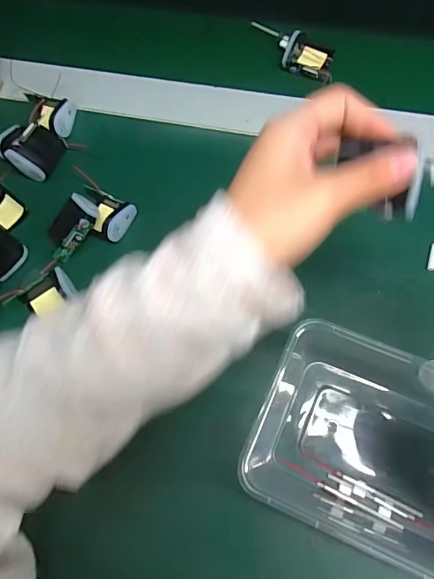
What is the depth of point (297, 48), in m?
0.401
